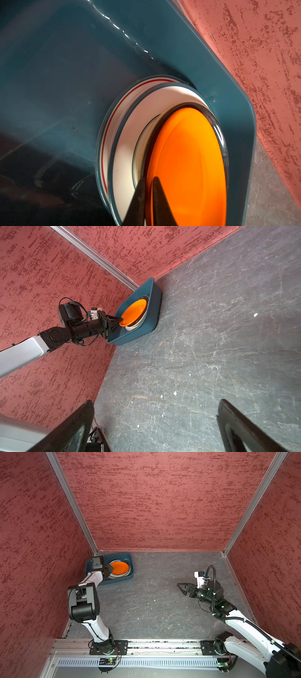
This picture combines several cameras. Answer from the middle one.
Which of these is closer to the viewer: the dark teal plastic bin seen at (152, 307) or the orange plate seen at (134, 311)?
the dark teal plastic bin
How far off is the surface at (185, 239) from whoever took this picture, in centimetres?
about 47.7 cm
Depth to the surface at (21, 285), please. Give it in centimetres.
about 56.3 cm
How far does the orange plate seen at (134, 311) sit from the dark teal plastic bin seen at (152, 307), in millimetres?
about 107 mm
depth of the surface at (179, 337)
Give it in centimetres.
about 38.7 cm
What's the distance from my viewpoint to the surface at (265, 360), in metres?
about 0.210 m
